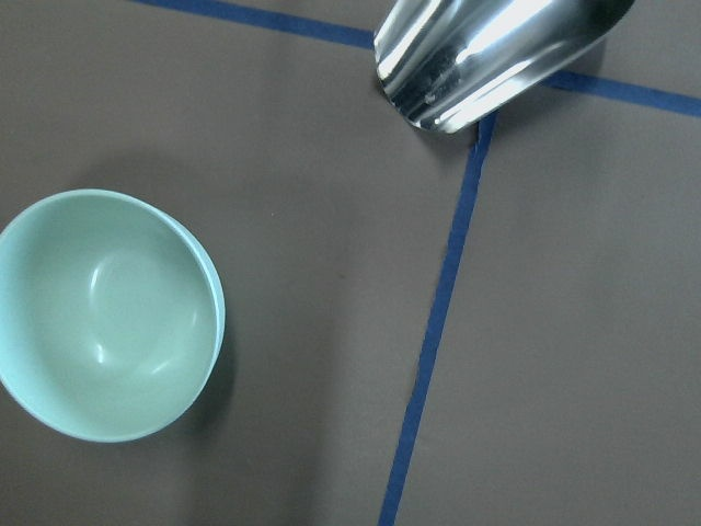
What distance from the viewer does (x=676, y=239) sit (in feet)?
0.968

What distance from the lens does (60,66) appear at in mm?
319

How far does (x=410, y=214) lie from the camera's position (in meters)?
0.308

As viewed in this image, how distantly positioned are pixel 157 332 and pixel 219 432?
0.078 m

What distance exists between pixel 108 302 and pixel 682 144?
1.181ft

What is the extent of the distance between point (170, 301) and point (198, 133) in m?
0.108

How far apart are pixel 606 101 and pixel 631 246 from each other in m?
0.085

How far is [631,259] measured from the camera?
0.299m

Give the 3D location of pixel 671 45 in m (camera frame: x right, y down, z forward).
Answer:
(0.180, -0.122, 0.284)

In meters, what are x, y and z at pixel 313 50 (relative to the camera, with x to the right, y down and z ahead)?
(-0.023, -0.126, 0.304)

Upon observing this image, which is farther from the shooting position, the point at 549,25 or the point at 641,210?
the point at 641,210

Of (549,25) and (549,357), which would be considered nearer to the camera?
(549,25)

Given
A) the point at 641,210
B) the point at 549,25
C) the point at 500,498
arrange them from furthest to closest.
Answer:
the point at 500,498 > the point at 641,210 > the point at 549,25

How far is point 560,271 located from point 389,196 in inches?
4.40

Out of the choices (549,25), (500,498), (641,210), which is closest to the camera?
(549,25)

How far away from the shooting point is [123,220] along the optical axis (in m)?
0.300

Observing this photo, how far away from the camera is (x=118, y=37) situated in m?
0.314

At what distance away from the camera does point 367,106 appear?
30.4 cm

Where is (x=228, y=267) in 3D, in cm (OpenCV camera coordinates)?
(-7.9, 0.4, 32.4)

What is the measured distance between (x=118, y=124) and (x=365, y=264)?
17.9cm

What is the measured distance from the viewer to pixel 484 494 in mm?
321

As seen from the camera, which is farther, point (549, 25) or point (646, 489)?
point (646, 489)

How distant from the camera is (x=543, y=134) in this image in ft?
0.971
